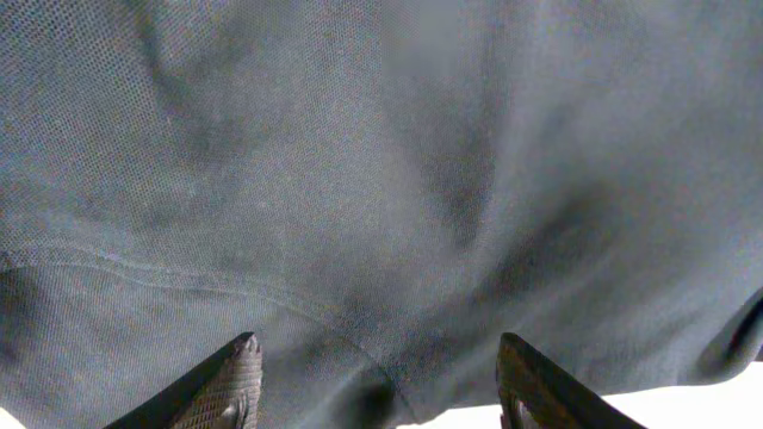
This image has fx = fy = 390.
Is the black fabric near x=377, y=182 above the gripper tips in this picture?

yep

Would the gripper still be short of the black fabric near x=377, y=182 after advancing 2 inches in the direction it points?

yep

